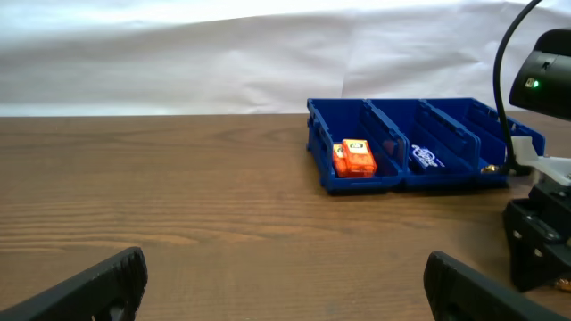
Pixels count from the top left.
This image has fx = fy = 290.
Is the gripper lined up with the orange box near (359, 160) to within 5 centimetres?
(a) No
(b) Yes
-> a
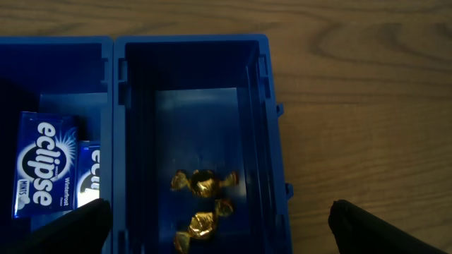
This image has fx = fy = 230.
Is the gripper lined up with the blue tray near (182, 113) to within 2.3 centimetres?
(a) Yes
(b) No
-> b
